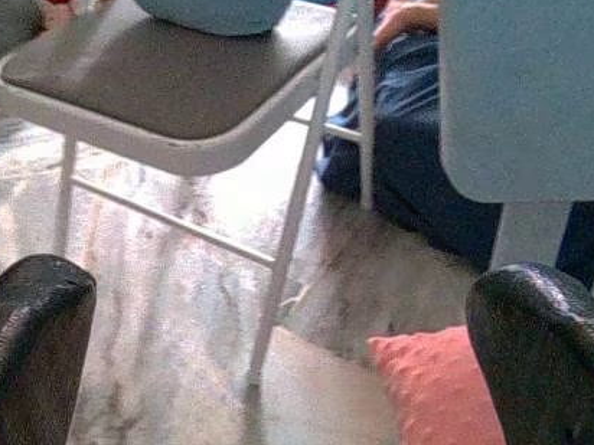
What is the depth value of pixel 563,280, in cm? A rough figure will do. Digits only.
9
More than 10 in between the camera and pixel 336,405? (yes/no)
yes
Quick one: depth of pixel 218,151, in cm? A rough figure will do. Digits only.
61
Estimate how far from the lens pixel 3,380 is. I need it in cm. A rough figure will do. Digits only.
6
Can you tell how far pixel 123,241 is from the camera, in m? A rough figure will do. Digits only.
1.06
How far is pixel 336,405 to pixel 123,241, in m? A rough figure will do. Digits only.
0.49
